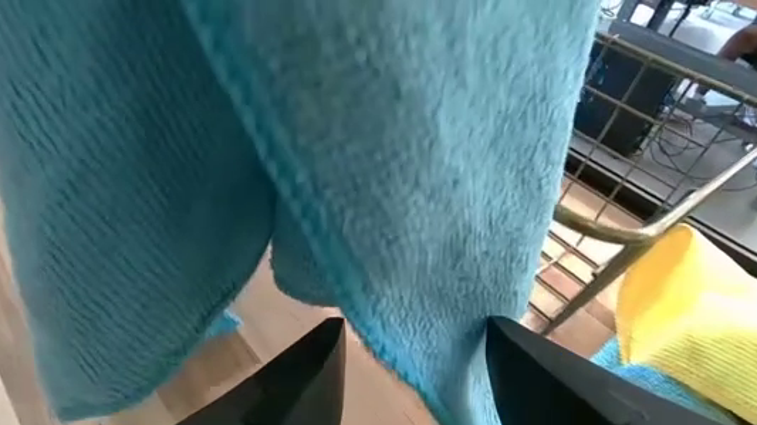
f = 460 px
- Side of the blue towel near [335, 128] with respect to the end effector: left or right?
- Left.
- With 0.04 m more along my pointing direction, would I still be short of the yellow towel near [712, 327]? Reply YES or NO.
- YES.
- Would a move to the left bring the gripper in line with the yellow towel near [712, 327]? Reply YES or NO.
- NO.
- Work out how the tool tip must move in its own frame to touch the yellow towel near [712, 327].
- 0.142 m to the right, 0.047 m down and 0.087 m forward.
